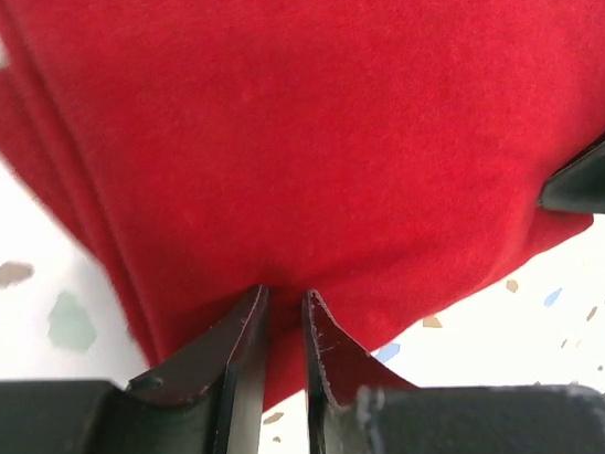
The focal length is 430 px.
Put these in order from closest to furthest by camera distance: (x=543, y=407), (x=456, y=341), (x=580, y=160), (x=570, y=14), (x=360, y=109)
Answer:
(x=543, y=407)
(x=360, y=109)
(x=570, y=14)
(x=580, y=160)
(x=456, y=341)

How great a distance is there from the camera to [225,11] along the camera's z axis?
0.121 metres

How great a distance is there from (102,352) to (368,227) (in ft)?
0.334

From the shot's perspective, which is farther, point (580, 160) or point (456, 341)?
point (456, 341)

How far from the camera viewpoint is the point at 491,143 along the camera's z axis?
182mm

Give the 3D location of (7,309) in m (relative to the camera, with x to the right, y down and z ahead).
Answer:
(-0.085, 0.024, 0.123)

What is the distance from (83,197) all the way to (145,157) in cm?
2.0

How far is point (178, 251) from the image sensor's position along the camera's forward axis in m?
0.134

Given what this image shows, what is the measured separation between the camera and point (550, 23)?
0.586 feet

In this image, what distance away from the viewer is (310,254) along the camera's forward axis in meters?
0.155

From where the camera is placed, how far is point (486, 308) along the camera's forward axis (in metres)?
0.238

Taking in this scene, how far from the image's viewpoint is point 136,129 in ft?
0.391

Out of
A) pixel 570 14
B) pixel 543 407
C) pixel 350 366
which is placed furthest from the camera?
pixel 570 14

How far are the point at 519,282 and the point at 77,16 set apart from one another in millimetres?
244

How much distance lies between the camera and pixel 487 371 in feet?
0.843

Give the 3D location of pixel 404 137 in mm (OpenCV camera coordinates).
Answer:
(38, -34, 161)

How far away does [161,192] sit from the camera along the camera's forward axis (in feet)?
0.416

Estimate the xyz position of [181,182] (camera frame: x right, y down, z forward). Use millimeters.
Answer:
(-36, -13, 129)

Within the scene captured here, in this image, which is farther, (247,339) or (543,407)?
(247,339)

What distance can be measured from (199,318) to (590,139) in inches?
8.13

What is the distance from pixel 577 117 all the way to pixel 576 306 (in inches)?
5.80

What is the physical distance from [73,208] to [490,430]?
0.120 meters
